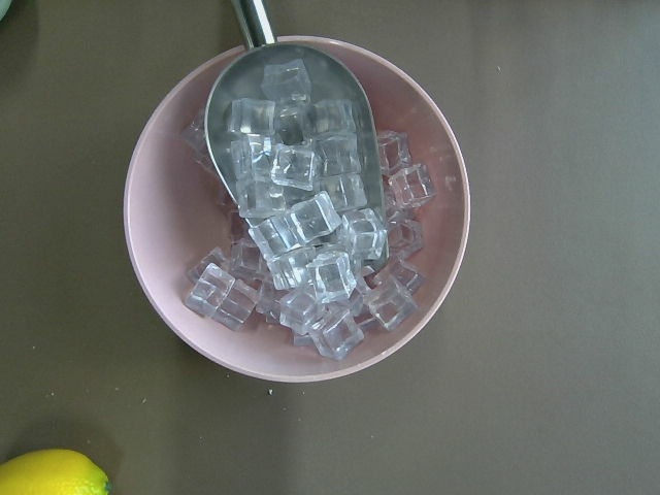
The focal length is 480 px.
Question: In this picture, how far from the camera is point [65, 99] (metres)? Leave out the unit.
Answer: 0.383

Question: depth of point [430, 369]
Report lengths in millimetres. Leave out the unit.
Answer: 363

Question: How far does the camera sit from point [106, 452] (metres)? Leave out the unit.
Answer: 0.369

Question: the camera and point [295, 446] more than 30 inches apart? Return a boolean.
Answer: False

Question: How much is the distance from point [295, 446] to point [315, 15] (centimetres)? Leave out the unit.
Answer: 33.7

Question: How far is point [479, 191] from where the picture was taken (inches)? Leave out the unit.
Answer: 14.5

